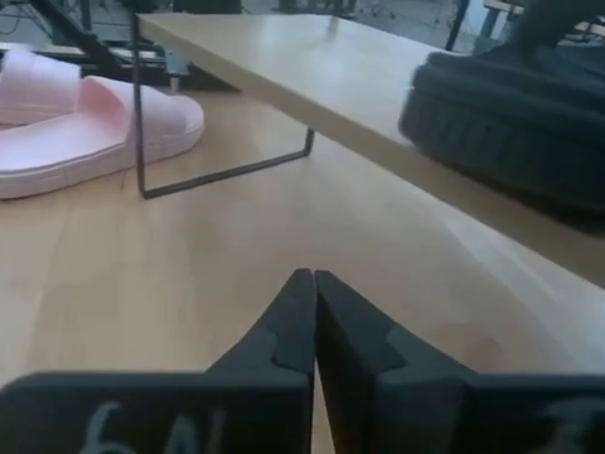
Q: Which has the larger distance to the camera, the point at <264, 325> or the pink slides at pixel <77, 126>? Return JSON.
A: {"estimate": "pink slides at pixel <77, 126>"}
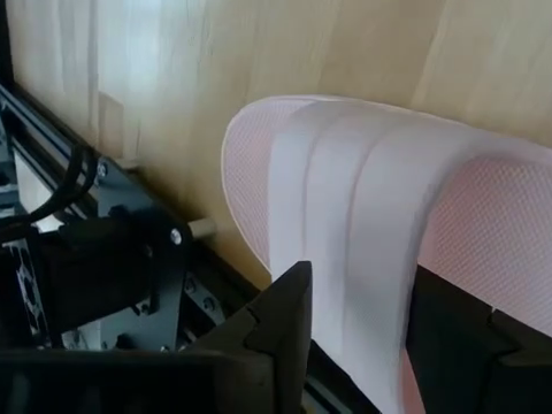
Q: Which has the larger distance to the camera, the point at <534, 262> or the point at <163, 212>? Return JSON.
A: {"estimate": "point at <163, 212>"}
